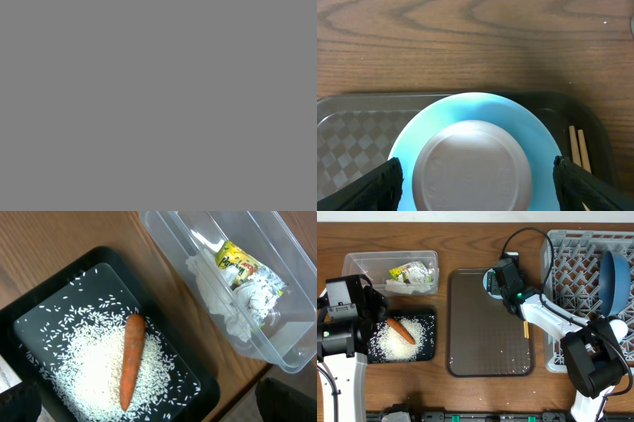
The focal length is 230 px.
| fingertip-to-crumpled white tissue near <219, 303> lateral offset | 10.0 cm right |
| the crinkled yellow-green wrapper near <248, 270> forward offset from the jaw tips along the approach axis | 27.1 cm |
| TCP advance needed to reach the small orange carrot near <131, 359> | 17.8 cm |
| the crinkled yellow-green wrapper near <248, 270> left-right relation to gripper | Right |
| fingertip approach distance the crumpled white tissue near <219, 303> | 21.6 cm |
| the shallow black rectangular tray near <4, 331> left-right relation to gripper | Left |
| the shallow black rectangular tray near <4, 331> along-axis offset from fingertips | 17.8 cm |
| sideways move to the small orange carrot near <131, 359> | 2.0 cm left |
